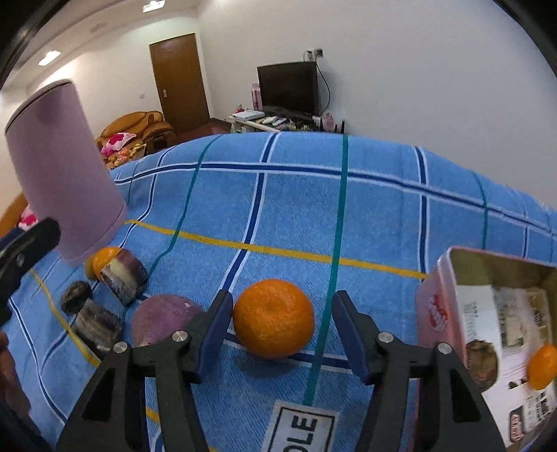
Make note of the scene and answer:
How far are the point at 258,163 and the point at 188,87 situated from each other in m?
4.32

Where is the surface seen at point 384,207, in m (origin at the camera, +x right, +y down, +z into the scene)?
(0.091, -0.029, 0.170)

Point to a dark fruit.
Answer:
(482, 362)

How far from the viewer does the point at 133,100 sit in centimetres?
253.8

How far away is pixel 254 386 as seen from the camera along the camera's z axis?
0.343ft

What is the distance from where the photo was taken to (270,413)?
0.09 meters

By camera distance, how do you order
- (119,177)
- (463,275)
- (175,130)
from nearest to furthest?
(463,275), (119,177), (175,130)

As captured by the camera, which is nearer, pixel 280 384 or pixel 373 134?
pixel 280 384

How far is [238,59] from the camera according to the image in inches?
76.63

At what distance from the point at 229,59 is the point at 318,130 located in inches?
85.06

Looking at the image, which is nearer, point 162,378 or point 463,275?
point 162,378

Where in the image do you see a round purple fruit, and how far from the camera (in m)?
[160, 318], 0.092 m

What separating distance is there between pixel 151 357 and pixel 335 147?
0.21 meters

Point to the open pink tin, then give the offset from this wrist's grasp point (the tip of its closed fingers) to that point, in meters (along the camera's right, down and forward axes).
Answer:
(439, 306), offset (0.093, 0.003, -0.033)

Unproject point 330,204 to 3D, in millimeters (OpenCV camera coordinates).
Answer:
(43, -31, 181)

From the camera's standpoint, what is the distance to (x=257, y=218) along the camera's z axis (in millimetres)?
194

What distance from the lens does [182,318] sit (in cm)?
9.7

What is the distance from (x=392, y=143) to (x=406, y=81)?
1.13 m

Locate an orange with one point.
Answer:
[543,365]

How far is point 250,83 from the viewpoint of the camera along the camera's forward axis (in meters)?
2.02

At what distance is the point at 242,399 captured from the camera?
9.8cm

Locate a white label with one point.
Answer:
(303, 428)
